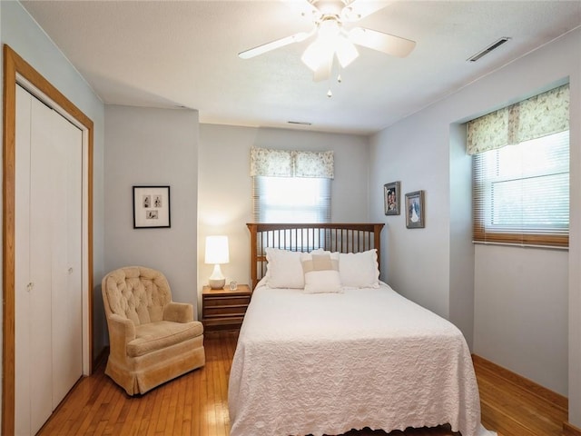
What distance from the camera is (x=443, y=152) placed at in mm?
3271

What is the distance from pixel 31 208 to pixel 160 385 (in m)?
1.68

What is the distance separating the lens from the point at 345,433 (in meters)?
2.15

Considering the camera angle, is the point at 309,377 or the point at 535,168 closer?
the point at 309,377

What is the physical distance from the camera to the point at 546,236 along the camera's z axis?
2.59 m

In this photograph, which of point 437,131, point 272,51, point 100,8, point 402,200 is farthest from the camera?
point 402,200

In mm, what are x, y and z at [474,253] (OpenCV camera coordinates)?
(1785, 348, 3250)

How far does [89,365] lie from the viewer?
9.55 feet

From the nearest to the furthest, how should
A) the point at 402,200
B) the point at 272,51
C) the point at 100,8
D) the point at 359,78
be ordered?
the point at 100,8 → the point at 272,51 → the point at 359,78 → the point at 402,200

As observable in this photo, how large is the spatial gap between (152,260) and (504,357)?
136 inches

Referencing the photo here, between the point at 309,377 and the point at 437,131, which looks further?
the point at 437,131

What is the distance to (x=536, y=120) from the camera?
2.58 metres

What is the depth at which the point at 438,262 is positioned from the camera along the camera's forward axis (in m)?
3.32

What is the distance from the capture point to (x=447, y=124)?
10.5ft

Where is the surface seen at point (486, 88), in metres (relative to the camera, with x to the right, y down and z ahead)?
(1.62, -1.07, 2.78)

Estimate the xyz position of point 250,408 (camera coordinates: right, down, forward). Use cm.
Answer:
(-24, 114, 201)

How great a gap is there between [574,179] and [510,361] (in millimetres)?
1688

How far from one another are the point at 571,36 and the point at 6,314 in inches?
142

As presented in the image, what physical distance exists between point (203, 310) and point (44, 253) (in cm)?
180

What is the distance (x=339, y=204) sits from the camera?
4656mm

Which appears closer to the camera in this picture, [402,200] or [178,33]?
[178,33]

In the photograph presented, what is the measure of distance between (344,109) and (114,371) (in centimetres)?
326

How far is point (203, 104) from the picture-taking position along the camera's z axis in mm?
3430
